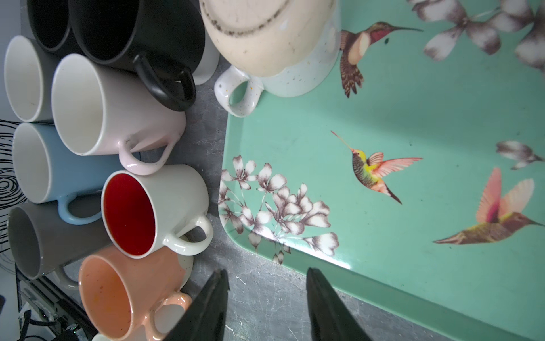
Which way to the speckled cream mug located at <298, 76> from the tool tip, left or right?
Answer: Right.
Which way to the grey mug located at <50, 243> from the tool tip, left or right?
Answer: Left.
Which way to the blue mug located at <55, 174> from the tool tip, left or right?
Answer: Left.
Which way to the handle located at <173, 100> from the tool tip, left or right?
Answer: Left.
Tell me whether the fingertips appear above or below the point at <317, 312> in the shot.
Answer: Above.
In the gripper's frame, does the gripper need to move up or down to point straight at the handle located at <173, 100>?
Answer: Up.
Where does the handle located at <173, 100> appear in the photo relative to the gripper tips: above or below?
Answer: Above.
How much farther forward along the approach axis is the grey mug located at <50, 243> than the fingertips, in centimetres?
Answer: 8.8 centimetres.
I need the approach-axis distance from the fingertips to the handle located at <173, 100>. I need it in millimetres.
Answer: 109 millimetres.
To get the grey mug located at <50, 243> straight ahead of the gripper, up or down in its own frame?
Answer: Down.
